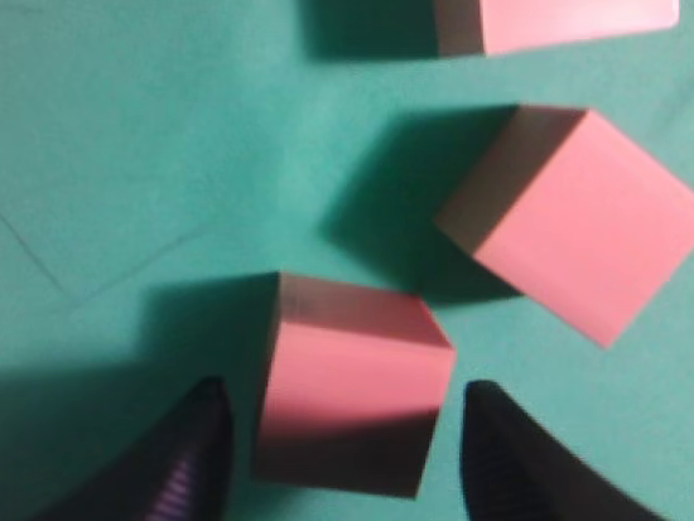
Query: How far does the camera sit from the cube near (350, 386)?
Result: 103 millimeters.
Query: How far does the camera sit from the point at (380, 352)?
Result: 102 millimeters.
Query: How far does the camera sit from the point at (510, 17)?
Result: 93 millimeters.
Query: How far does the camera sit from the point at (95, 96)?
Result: 117 millimeters.
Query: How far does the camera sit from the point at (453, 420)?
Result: 145 millimeters.
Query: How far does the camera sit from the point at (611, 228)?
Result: 104 millimeters.
